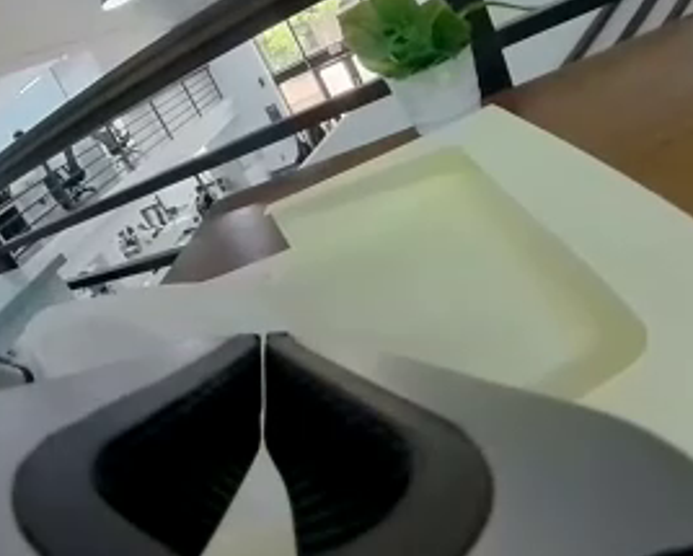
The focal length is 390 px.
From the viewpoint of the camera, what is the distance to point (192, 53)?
0.51m

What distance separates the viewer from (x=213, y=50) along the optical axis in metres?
0.51

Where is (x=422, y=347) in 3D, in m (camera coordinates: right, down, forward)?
(0.048, 0.044, 0.261)

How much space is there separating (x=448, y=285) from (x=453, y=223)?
0.07 meters

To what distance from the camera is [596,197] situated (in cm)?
20.0

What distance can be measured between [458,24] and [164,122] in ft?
20.35

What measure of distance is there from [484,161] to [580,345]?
13.7 centimetres

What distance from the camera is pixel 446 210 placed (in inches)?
13.89

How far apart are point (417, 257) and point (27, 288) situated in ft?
2.50

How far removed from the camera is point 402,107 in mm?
432

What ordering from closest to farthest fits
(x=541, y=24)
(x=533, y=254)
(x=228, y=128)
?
(x=533, y=254), (x=541, y=24), (x=228, y=128)

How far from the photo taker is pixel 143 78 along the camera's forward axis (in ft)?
1.76

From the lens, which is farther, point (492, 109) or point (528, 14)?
point (528, 14)

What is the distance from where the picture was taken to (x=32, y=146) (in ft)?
2.08

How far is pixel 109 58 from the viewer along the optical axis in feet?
14.12

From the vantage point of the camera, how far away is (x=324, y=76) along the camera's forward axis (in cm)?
523.7

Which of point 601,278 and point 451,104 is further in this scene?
point 451,104

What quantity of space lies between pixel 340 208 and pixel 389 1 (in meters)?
0.23

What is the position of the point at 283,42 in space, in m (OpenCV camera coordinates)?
(-0.862, -3.501, 5.110)

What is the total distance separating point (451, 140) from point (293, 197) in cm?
15.5

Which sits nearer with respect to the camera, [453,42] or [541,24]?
[453,42]

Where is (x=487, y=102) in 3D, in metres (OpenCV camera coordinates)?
(0.197, -0.221, 0.487)

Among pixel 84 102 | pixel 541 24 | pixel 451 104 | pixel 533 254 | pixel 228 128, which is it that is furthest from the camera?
pixel 228 128
